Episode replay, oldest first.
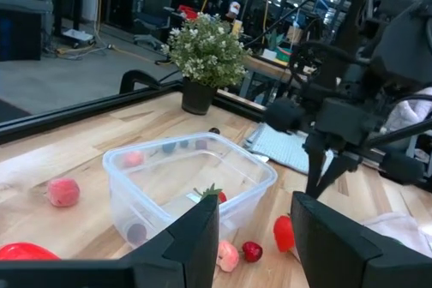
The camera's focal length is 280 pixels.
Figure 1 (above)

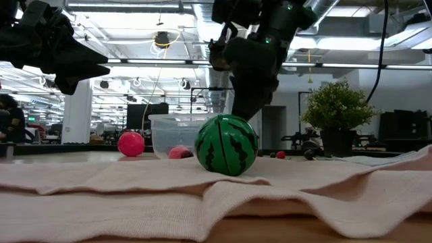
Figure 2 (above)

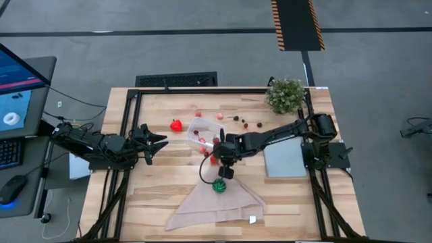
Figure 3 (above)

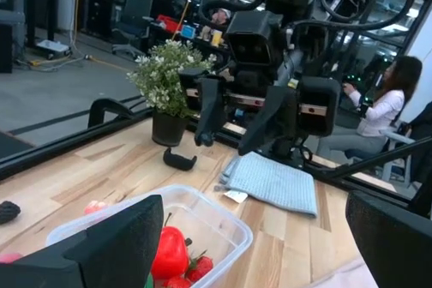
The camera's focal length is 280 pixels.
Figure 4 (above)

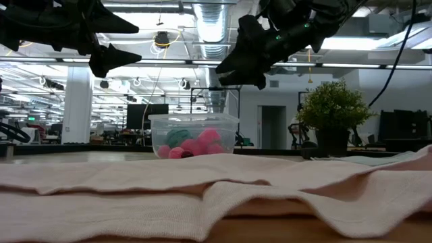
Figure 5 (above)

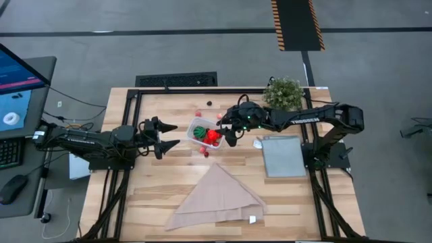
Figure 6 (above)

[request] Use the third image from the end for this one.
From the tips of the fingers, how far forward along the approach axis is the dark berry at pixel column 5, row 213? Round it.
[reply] 18 cm more.
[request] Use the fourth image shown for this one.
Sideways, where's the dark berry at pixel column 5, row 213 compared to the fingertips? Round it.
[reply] It comes to 27 cm to the left.
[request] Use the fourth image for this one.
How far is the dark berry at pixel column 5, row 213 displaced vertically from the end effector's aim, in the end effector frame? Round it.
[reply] Roughly 11 cm down.
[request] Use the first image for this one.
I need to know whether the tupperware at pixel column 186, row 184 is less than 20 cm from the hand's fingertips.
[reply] no
